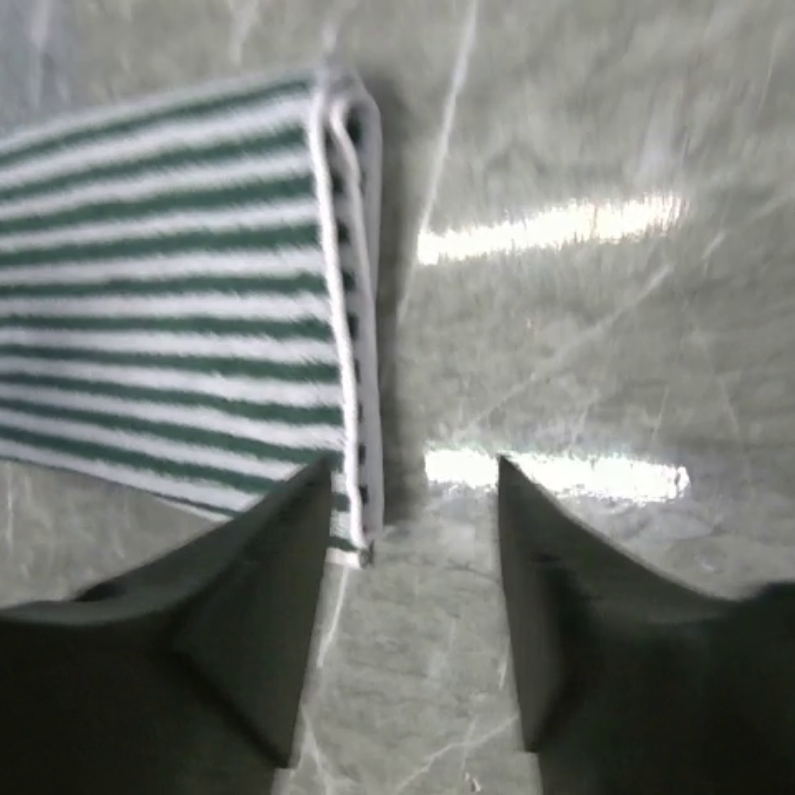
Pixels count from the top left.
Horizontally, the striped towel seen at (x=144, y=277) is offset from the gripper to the left.
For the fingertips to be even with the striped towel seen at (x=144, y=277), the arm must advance 5.3 in.
